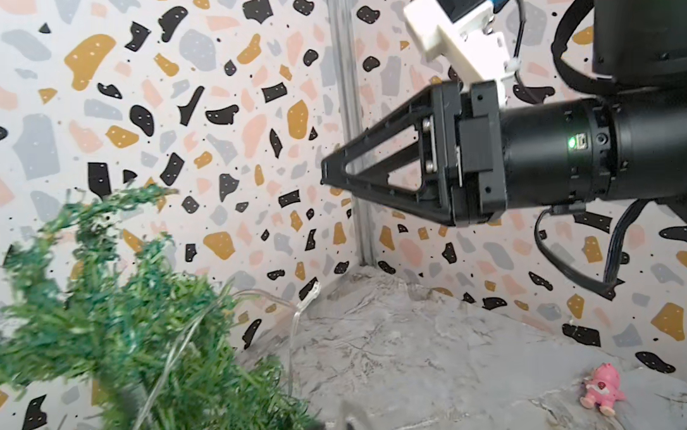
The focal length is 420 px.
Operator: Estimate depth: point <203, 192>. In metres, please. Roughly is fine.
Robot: 0.66 metres.
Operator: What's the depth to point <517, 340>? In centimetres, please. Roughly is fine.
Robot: 70 centimetres.
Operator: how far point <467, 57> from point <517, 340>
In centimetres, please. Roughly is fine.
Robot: 56 centimetres.
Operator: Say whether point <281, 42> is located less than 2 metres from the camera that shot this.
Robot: Yes.
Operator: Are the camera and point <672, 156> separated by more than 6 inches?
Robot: Yes.
